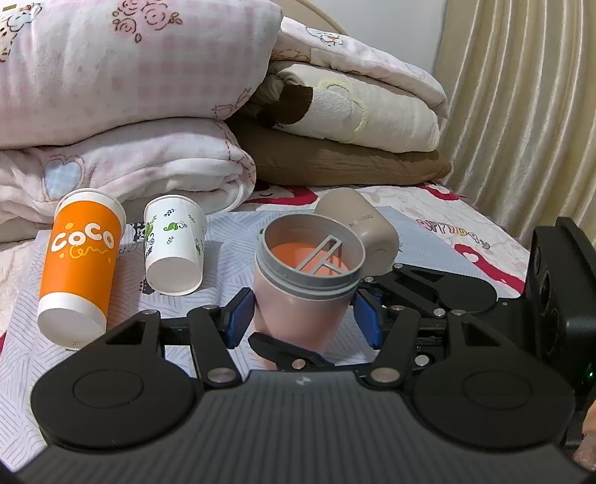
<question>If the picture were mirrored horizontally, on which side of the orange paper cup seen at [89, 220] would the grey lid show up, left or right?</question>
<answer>left</answer>
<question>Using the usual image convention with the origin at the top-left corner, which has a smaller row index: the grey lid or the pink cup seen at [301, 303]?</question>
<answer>the grey lid</answer>
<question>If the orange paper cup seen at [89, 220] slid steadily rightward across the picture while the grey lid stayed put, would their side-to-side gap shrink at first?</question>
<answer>yes</answer>
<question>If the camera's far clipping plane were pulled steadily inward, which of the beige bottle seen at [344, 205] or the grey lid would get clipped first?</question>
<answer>the beige bottle</answer>
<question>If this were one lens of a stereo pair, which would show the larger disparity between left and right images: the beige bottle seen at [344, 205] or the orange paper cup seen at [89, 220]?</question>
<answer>the orange paper cup</answer>
